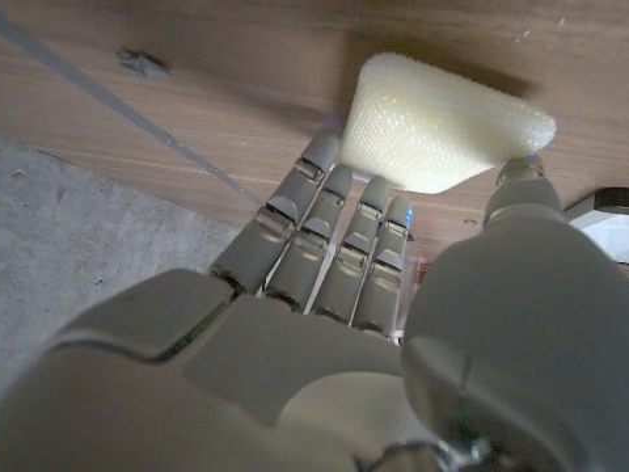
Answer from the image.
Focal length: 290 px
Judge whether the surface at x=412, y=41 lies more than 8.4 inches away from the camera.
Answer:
No.
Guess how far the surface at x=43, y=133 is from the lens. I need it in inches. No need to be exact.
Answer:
About 12 inches.
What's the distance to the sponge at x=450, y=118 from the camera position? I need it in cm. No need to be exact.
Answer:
About 10 centimeters.
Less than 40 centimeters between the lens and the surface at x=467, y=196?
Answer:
Yes.
